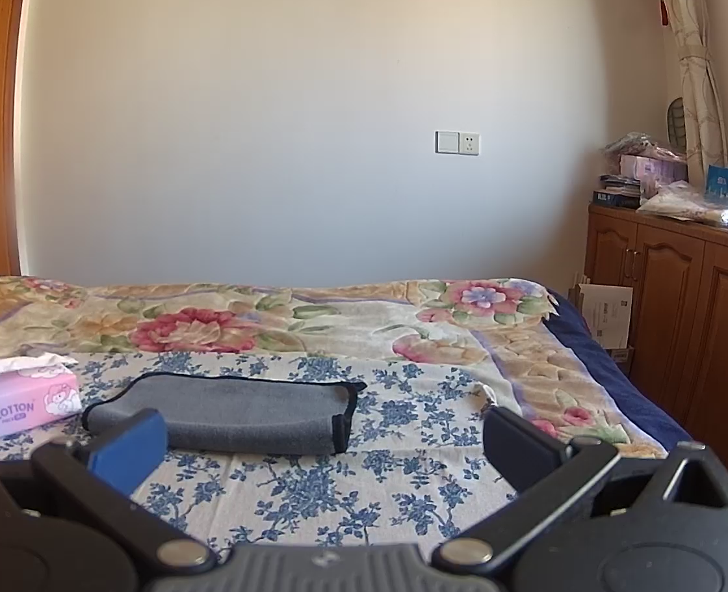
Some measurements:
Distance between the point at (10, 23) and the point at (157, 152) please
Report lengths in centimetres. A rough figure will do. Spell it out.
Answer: one hundred one centimetres
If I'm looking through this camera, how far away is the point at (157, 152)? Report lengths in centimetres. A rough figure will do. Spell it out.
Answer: one hundred seventy-five centimetres
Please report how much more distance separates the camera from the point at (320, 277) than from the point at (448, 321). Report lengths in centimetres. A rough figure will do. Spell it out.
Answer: ninety-one centimetres
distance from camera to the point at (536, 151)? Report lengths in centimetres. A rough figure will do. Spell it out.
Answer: one hundred seventy-eight centimetres
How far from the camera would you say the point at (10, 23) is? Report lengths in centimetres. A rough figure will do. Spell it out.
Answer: one hundred forty-four centimetres
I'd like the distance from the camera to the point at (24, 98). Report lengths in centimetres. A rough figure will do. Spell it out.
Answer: one hundred sixty-four centimetres
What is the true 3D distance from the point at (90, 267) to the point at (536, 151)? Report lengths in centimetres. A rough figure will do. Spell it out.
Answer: one hundred ninety-three centimetres
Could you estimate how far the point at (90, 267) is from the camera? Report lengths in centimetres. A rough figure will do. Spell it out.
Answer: one hundred eighty-six centimetres
